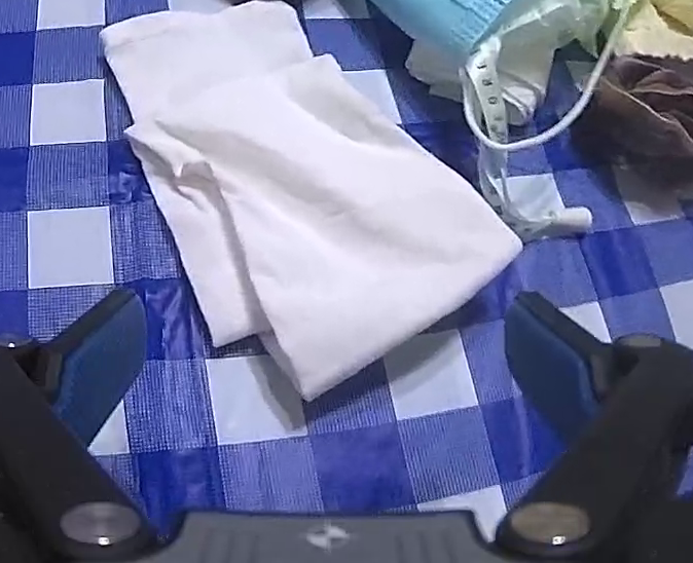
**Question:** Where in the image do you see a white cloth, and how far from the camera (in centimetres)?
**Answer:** (x=306, y=186), 24.3 centimetres

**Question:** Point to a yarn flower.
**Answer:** Yarn flower not visible.

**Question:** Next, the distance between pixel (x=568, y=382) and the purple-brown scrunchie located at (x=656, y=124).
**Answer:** Approximately 18.3 centimetres.

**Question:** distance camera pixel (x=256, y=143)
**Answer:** Approximately 24.8 centimetres.

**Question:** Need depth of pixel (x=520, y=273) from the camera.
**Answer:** Approximately 26.8 centimetres.

